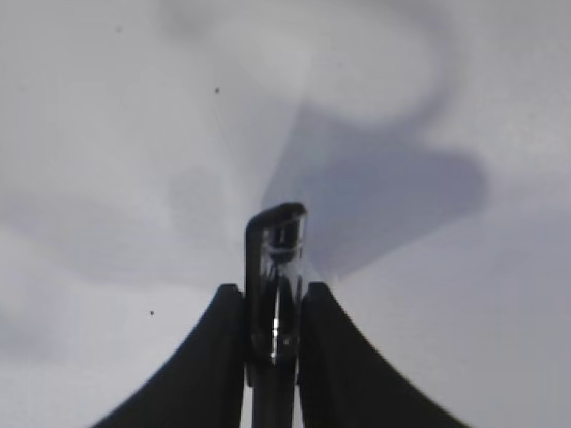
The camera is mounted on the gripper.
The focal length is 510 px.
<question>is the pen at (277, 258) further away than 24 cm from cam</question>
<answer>no</answer>
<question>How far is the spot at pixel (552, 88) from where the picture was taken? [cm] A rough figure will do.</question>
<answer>Looks like 11 cm.</answer>
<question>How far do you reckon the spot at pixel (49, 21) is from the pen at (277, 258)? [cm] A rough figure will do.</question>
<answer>The distance is about 8 cm.</answer>
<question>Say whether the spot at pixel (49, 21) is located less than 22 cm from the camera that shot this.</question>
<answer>yes</answer>
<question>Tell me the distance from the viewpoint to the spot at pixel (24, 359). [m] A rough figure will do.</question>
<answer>Somewhere near 0.16 m.</answer>
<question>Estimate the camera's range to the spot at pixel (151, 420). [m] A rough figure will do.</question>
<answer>Close to 0.07 m.</answer>
